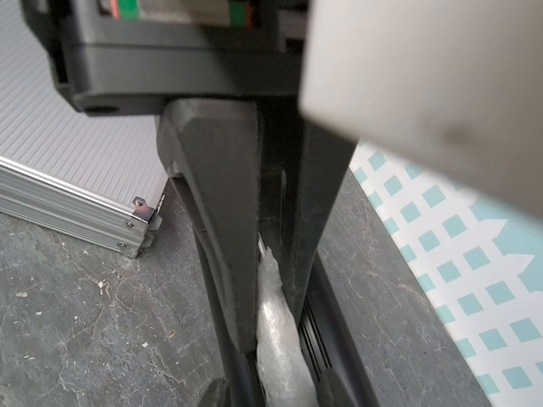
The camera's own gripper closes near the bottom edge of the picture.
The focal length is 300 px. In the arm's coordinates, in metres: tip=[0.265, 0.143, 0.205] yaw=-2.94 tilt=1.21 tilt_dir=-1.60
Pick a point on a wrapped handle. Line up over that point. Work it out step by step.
Wrapped handle: at (288, 389)
Where the gripper would land: (271, 402)
Gap right in the image ≈ 0.003 m
Gap up in the image ≈ 0.003 m
Image right, in the arm's axes = (cos(yaw), sin(yaw)) = (cos(-2.94), sin(-2.94)) = (-0.980, -0.200)
Image up, in the arm's axes = (-sin(yaw), cos(yaw)) = (0.200, -0.980)
Move = gap right × image right + gap up × image up = 0.003 × (-0.980, -0.200) + 0.003 × (0.200, -0.980) = (-0.002, -0.004) m
Goal = tip + move = (0.265, 0.143) + (-0.002, -0.004) = (0.263, 0.139) m
Length of the move = √((-0.002)² + (-0.004)²) = 0.004 m
Already lined up (within 0.02 m)? 0.004 < 0.02, so yes
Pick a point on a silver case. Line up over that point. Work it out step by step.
Silver case: at (9, 110)
Where the gripper would land: (271, 402)
Gap right in the image ≈ -0.168 m
Gap up in the image ≈ 0.199 m
Image right, in the arm's axes = (cos(yaw), sin(yaw)) = (cos(-2.94), sin(-2.94)) = (-0.980, -0.200)
Image up, in the arm's axes = (-sin(yaw), cos(yaw)) = (0.200, -0.980)
Move = gap right × image right + gap up × image up = -0.168 × (-0.980, -0.200) + 0.199 × (0.200, -0.980) = (0.204, -0.161) m
Goal = tip + move = (0.265, 0.143) + (0.204, -0.161) = (0.469, -0.018) m
Length of the move = √(0.204² + (-0.161)²) = 0.260 m
Already lined up (within 0.02 m)? 0.260 ≥ 0.02, so no
